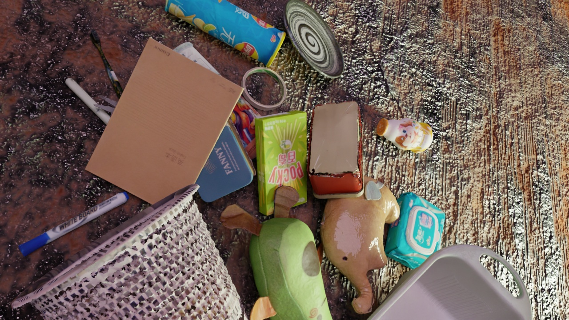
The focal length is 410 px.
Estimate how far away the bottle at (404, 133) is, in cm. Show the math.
Edges: (376, 127), (432, 140)
True span across the view ≈ 11.4 cm
Span in pixels = √((432 − 376)² + (140 − 127)²) = 57 px
Distance from the camera = focal length × true span / span in pixels = 410 × 11.4 / 57 = 82.0 cm
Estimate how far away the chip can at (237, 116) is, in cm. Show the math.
Edges: (177, 46), (255, 157)
True span across the view ≈ 22.5 cm
Span in pixels = √((255 − 177)² + (157 − 46)²) = 136 px
Distance from the camera = focal length × true span / span in pixels = 410 × 22.5 / 136 = 67.8 cm
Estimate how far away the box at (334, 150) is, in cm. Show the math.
Edges: (333, 103), (335, 198)
True span across the view ≈ 16.0 cm
Span in pixels = √((335 − 333)² + (198 − 103)²) = 95 px
Distance from the camera = focal length × true span / span in pixels = 410 × 16.0 / 95 = 69.1 cm
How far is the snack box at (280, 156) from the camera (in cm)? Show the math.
Edges: (266, 115), (270, 215)
True span across the view ≈ 15.9 cm
Span in pixels = √((270 − 266)² + (215 − 115)²) = 100 px
Distance from the camera = focal length × true span / span in pixels = 410 × 15.9 / 100 = 65.2 cm
